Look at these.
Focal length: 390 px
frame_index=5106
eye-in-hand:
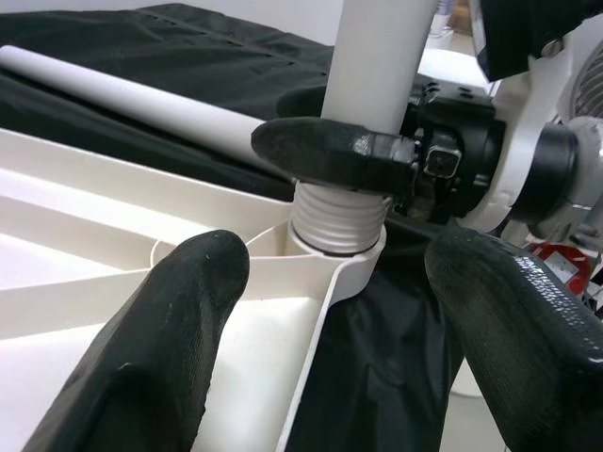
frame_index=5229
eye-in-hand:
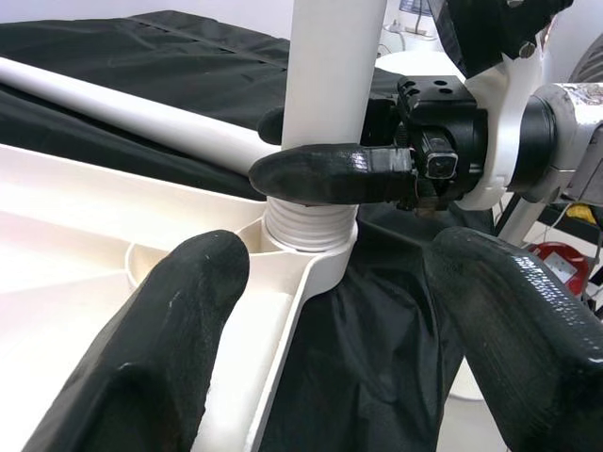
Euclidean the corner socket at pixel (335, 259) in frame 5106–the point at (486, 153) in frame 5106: 8.2 cm
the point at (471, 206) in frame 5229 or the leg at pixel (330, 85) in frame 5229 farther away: The point at (471, 206) in frame 5229
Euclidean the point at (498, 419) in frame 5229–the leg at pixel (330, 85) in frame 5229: 12.9 cm
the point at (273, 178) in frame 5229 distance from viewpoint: 17.3 cm
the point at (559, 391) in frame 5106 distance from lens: 5.8 cm
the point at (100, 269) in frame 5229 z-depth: 19.1 cm
